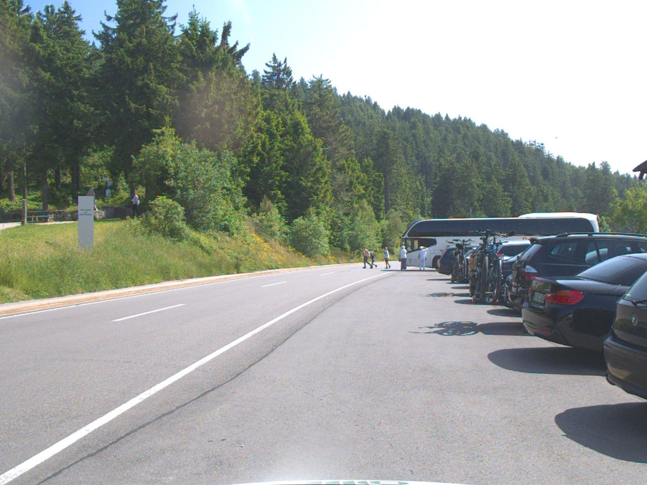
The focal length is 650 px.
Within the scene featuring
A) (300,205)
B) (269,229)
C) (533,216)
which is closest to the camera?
(533,216)

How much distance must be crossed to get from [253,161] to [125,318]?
166 feet

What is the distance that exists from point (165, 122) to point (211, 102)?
13.7 ft

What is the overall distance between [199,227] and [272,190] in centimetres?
2586

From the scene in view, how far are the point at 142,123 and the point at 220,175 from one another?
959 cm

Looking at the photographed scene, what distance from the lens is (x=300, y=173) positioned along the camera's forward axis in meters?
74.0

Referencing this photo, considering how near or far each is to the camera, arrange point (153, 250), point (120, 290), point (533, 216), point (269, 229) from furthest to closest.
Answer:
point (269, 229)
point (533, 216)
point (153, 250)
point (120, 290)

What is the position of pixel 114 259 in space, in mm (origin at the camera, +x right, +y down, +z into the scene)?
(-8996, 709, 28025)

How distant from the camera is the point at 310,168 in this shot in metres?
73.5

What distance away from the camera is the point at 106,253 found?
29620 millimetres

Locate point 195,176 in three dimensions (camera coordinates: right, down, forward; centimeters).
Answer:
(-831, -410, 4241)

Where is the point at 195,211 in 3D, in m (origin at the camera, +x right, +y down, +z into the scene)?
(-8.40, -1.93, 42.76)

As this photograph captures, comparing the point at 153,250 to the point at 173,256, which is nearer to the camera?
the point at 153,250

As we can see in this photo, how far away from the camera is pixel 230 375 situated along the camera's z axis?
756 cm

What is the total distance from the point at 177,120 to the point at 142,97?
10.1 metres

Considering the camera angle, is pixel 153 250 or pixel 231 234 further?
pixel 231 234

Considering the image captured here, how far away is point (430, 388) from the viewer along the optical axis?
6.90 metres

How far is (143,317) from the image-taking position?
14.1 m

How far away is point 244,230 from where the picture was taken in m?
53.3

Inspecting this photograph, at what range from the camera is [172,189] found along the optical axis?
145ft

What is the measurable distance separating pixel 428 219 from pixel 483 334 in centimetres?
3507

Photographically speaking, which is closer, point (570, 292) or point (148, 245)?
point (570, 292)

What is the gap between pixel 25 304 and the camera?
18037 millimetres
